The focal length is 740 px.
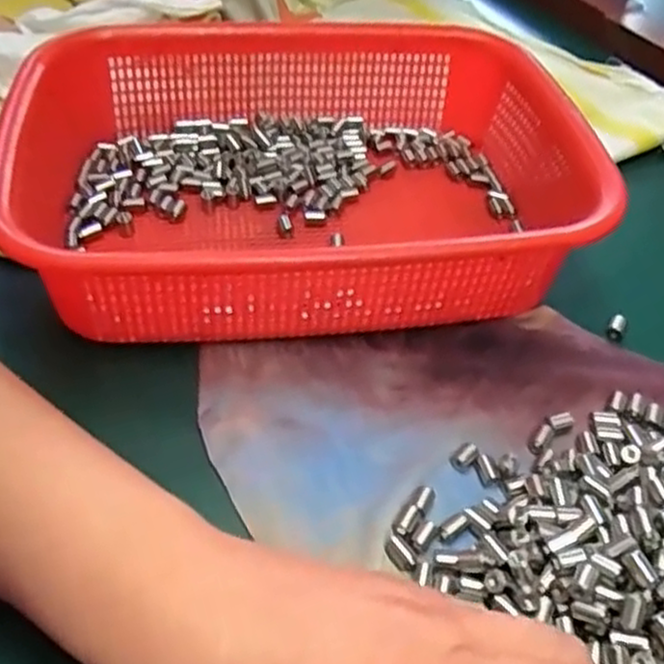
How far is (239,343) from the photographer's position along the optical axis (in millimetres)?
353

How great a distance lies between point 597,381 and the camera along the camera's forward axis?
0.351 metres

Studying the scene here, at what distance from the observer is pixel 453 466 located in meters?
0.317

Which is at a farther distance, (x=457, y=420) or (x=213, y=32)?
(x=213, y=32)

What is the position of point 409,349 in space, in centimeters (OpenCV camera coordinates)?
(3.7, 0.8, 35.6)

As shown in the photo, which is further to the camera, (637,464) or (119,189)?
(119,189)

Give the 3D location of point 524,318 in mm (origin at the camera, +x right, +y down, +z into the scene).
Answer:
(97, -7, 376)

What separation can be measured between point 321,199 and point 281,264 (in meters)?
0.130

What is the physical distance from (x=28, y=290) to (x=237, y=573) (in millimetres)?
221

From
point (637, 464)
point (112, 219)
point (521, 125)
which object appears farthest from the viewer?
point (521, 125)

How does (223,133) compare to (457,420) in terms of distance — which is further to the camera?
(223,133)

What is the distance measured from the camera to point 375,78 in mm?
459

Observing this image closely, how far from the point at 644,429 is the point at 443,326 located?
9.9 cm

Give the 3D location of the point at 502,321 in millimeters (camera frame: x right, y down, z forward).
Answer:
(85, -6, 374)

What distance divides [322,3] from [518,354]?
380mm

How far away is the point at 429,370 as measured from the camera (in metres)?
0.350

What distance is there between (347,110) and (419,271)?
0.194 m

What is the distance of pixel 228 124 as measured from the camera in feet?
1.493

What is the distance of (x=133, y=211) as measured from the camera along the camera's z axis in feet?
1.307

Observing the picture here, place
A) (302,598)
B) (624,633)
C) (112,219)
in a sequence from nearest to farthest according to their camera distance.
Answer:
1. (302,598)
2. (624,633)
3. (112,219)

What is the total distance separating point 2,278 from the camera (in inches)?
15.11

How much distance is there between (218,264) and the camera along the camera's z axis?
0.947 ft
